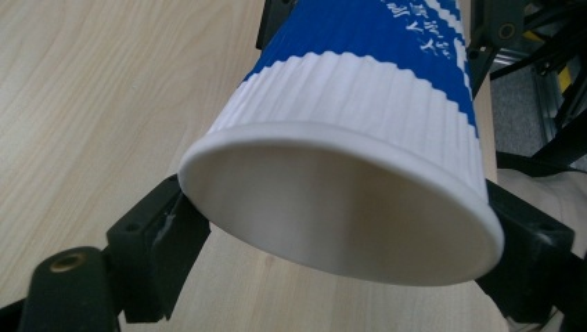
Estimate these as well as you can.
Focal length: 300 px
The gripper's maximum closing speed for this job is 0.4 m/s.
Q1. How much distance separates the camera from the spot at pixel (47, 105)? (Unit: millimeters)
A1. 212 millimetres.

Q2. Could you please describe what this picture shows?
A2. A blue and white ribbed paper cup is held between dark gripper fingers above a light wood-grain surface, with its open rim facing the camera.

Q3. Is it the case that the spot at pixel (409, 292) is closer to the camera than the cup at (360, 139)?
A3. no

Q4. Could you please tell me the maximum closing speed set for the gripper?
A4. The gripper's maximum closing speed is set to 0.4 m/s.

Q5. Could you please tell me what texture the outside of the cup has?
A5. Ribbed, with raised ridges

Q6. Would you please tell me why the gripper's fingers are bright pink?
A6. The gripper's fingers are actually black or very dark, not bright pink.

